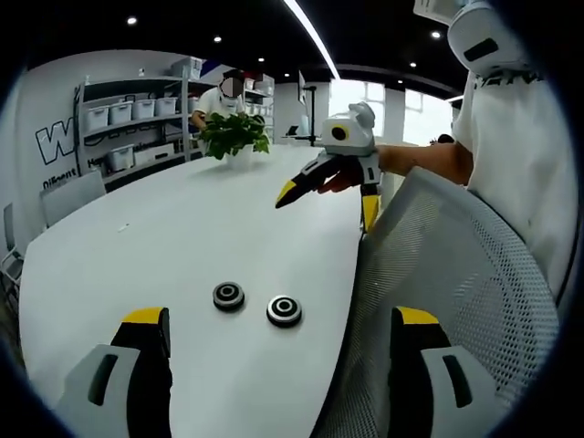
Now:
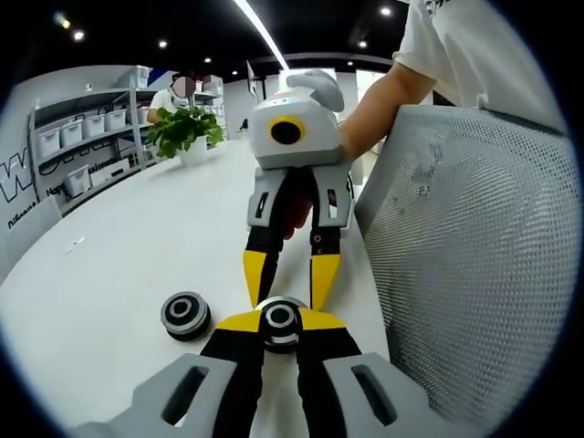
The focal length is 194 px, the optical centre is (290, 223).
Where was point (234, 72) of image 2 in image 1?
[287, 74]
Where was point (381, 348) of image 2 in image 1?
[340, 340]
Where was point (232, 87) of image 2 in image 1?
[282, 89]
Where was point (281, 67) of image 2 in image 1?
[332, 76]
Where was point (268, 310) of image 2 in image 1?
[280, 301]
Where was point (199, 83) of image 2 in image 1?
[250, 81]
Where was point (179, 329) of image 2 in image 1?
[224, 303]
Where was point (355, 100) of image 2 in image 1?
[401, 119]
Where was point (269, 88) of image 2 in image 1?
[318, 98]
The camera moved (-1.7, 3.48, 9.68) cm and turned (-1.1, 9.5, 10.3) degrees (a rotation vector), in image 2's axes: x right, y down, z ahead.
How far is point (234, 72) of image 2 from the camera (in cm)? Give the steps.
In image 1: (287, 74)
Lens distortion: too large to triangulate
Depth ≈ 406.2 cm
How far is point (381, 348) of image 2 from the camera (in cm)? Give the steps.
In image 1: (340, 340)
Lens distortion: too large to triangulate
Depth ≈ 10.8 cm
